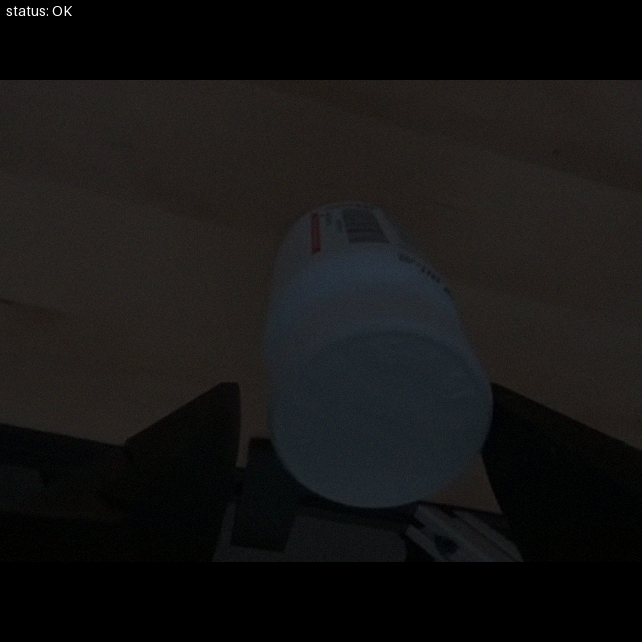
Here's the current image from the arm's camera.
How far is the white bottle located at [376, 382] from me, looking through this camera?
8.8 cm.
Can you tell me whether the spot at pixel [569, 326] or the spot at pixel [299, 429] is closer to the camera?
The spot at pixel [299, 429].
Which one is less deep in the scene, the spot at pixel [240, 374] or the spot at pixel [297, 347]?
The spot at pixel [297, 347].
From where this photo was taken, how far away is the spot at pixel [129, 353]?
19.3 cm.
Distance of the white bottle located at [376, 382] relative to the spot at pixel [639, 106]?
14.4 cm.
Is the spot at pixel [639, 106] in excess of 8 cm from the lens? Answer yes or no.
Yes.
